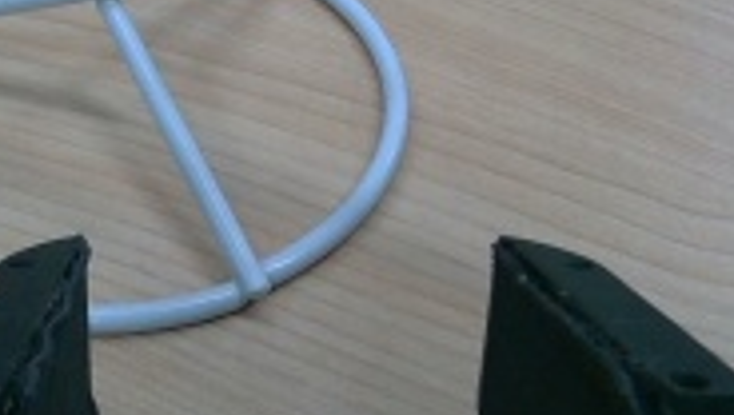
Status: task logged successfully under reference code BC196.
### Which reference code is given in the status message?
BC196.

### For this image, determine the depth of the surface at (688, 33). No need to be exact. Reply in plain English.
Approximately 247 mm.

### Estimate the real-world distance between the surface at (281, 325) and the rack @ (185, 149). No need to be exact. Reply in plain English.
They're about 40 mm apart.

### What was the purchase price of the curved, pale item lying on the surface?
The photo cannot show this.

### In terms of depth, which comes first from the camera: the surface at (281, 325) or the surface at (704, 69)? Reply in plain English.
Pretty sure it's the surface at (281, 325).

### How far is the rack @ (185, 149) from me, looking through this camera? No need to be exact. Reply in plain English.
Maybe 172 mm.

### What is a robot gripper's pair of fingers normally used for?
They are normally used for grasping and holding objects.

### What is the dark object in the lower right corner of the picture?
A gripper finger.

